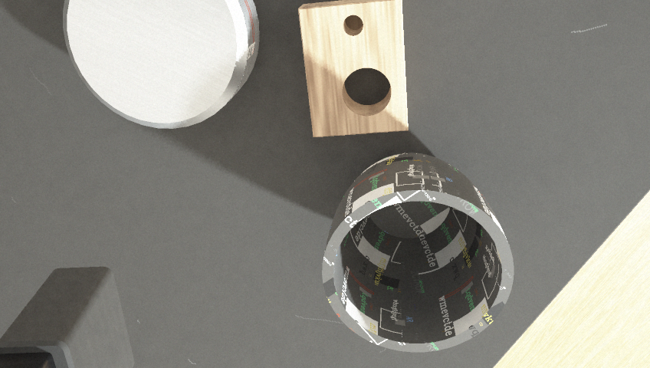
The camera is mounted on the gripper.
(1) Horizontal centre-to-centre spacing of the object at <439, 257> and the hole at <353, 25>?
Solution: approx. 9.9 centimeters
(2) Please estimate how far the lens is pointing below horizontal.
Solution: approx. 66°
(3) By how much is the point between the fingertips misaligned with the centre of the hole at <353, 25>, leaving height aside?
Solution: approx. 2.5 centimeters
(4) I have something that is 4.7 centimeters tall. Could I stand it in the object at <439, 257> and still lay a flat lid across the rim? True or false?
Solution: true
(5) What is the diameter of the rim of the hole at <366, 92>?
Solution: approx. 2.3 centimeters
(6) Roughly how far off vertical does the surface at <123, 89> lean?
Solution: approx. 90°
